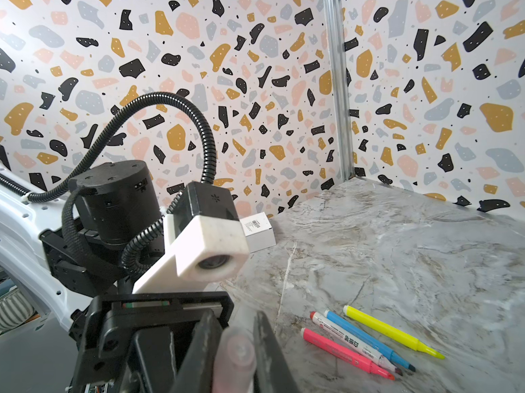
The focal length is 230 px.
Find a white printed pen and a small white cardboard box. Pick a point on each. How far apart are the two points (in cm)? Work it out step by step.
White printed pen: at (352, 341), depth ≈ 32.6 cm
Small white cardboard box: at (257, 227), depth ≈ 58.6 cm
Gap across the image ≈ 16.1 cm
Depth gap = 58.6 - 32.6 = 26.0 cm
Total distance = sqrt(gap across the image^2 + depth gap^2) = sqrt(16.1^2 + 26.0^2) = 30.6 cm
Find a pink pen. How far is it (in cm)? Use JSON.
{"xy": [331, 347], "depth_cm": 33.0}
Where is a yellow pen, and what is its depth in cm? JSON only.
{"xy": [410, 341], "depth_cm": 30.8}
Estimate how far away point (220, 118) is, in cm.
66.1
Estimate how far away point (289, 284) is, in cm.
46.5
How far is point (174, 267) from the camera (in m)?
0.14
